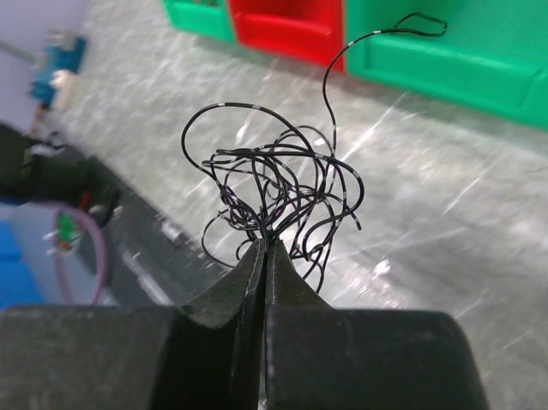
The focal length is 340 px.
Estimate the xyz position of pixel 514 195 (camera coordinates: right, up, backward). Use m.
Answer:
(0.133, 0.005, -0.182)

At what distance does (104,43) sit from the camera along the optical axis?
540 millimetres

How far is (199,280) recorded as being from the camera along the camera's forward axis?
318mm

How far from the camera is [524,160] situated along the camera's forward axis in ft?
0.59

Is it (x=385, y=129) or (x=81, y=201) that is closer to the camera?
(x=385, y=129)

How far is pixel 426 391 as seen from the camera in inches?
1.13

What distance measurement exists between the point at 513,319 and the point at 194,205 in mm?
273

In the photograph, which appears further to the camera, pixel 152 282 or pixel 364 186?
pixel 152 282

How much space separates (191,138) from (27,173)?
214mm

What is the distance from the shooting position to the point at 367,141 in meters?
0.24

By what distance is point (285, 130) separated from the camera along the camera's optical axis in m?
0.29

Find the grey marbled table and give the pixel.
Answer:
[446,197]

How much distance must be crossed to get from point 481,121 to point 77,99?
1.959 ft

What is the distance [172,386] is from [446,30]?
0.26 m

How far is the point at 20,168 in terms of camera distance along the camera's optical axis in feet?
1.29

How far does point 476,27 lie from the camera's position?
0.671 ft

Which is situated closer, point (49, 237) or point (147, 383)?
point (147, 383)

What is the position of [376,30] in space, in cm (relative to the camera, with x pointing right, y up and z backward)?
(6.3, 10.7, -20.3)
